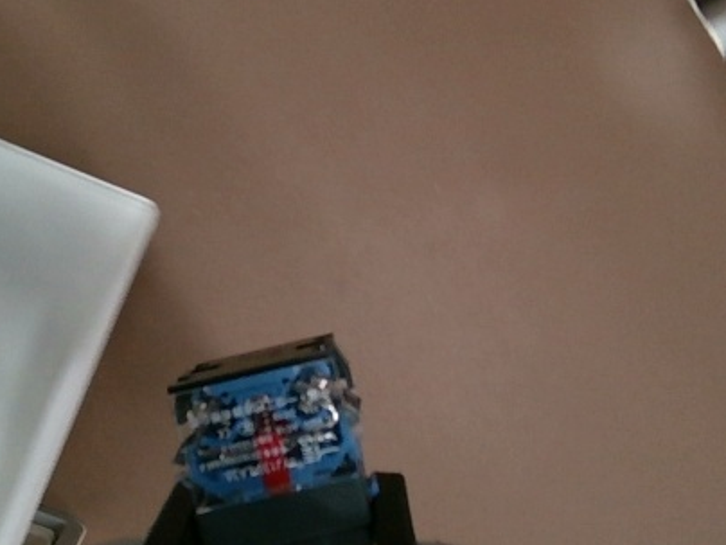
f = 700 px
Estimate how far pixel x=185, y=531 lies from pixel x=336, y=542 in the physical scene. (in metres)
0.029 m
Figure out whether pixel x=135, y=369 or pixel x=336, y=542 is nearer the camera.
pixel x=336, y=542
how far pixel x=135, y=369 from pixel x=335, y=96
(in metres)
0.228 m
